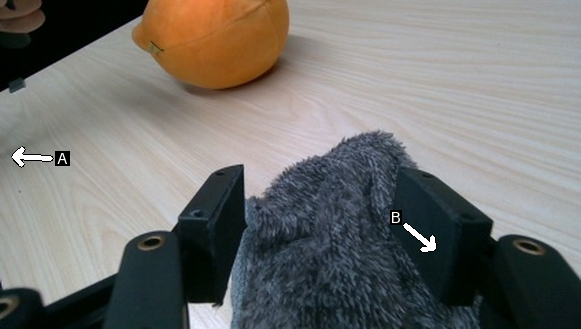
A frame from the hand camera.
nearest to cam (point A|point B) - point B
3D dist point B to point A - 16.5 in
